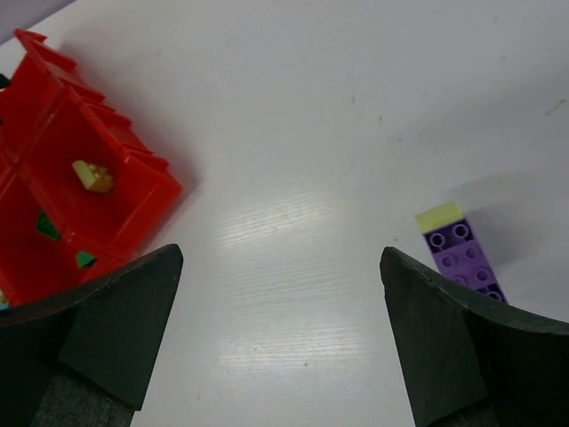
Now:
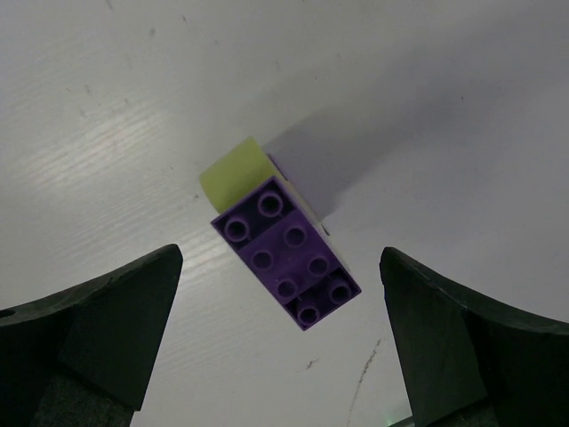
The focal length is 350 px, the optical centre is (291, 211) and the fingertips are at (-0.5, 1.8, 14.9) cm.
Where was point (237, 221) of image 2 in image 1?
[439, 235]
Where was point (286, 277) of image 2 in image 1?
[460, 276]
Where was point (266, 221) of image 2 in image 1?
[456, 240]
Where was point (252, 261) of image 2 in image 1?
[441, 261]
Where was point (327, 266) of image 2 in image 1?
[488, 276]
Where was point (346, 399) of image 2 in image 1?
out of view
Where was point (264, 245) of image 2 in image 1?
[451, 253]
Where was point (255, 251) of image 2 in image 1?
[444, 255]
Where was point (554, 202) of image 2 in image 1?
out of view
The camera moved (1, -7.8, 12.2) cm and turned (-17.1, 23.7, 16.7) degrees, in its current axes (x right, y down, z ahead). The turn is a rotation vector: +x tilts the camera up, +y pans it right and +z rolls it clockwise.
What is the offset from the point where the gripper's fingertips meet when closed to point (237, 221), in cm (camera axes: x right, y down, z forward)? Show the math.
In image 1: (439, 235)
Lens distortion: small
Without the rotation = (439, 235) rotated by (17.1, -23.7, -16.7) degrees = (275, 110)
Parallax in y = 110 - 221 = -111 px
Pixels from centre = 110 - 211 = -101 px
Depth = (focal length * move down - pixels from centre * move ahead) / parallax = (350 * (-7.8) - (-101) * 12.2) / (-111) = (-2730 - (-1232.2)) / (-111) = -1497.8 / (-111) = 13.5 cm
Right of the camera = (x - centre x) * depth / focal length = (237 - 291) * 13.5 / 350 = -2.1 cm
Down from the camera = (y - centre y) * depth / focal length = (221 - 211) * 13.5 / 350 = 0.4 cm
Offset = (right, down, depth) - fingertips = (-2.1, 0.4, 13.5) - (-0.5, 1.8, 14.9) = (-1.6, -1.4, -1.4) cm
Between the fingers? no
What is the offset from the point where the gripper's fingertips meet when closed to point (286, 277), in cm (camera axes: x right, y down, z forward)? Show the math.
In image 1: (460, 276)
Lens distortion: small
Without the rotation = (460, 276) rotated by (17.1, -23.7, -16.7) degrees = (301, 143)
Parallax in y = 143 - 277 = -134 px
Pixels from centre = 143 - 211 = -68 px
Depth = (focal length * move down - pixels from centre * move ahead) / parallax = (350 * (-7.8) - (-68) * 12.2) / (-134) = (-2730 - (-829.6)) / (-134) = -1900.4 / (-134) = 14.2 cm
Right of the camera = (x - centre x) * depth / focal length = (286 - 291) * 14.2 / 350 = -0.2 cm
Down from the camera = (y - centre y) * depth / focal length = (277 - 211) * 14.2 / 350 = 2.7 cm
Offset = (right, down, depth) - fingertips = (-0.2, 2.7, 14.2) - (-0.5, 1.8, 14.9) = (0.3, 0.9, -0.7) cm
Between the fingers? yes
